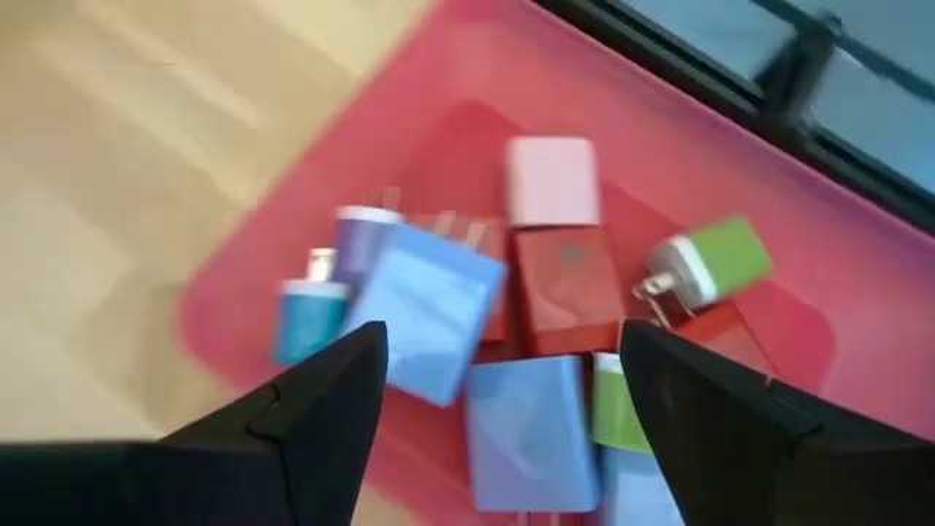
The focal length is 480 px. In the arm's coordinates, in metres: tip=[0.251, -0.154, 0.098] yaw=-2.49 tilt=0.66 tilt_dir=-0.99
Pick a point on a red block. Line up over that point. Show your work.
Red block: at (573, 304)
Going straight down, the gripper lands at: (482, 369)
Offset right in the picture ~ 0.040 m
Offset up in the picture ~ 0.027 m
Picture right, in the arm's axes = (cos(yaw), sin(yaw)) = (cos(-2.49), sin(-2.49)) = (-0.795, -0.606)
Picture up, in the arm's axes = (-sin(yaw), cos(yaw)) = (0.606, -0.795)
Move = offset right * picture right + offset up * picture up = 0.040 * (-0.795, -0.606) + 0.027 * (0.606, -0.795) = (-0.015, -0.046) m
New position = tip + move = (0.251, -0.154) + (-0.015, -0.046) = (0.236, -0.200) m
Distance to move = sqrt((-0.015)**2 + (-0.046)**2) = 0.048 m
Lined up before moving (within 0.02 m)? 0.048 >= 0.02, so no
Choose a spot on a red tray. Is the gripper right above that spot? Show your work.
Red tray: at (498, 73)
Going straight down, the gripper lands at: (482, 369)
Offset right in the picture ~ 0.010 m
Offset up in the picture ~ 0.147 m
Picture right, in the arm's axes = (cos(yaw), sin(yaw)) = (cos(-2.49), sin(-2.49)) = (-0.795, -0.606)
Picture up, in the arm's axes = (-sin(yaw), cos(yaw)) = (0.606, -0.795)
Move = offset right * picture right + offset up * picture up = 0.010 * (-0.795, -0.606) + 0.147 * (0.606, -0.795) = (0.081, -0.123) m
New position = tip + move = (0.251, -0.154) + (0.081, -0.123) = (0.332, -0.277) m
Distance to move = sqrt(0.081**2 + (-0.123)**2) = 0.147 m
Lined up (within 0.02 m)? 0.147 >= 0.02, so no
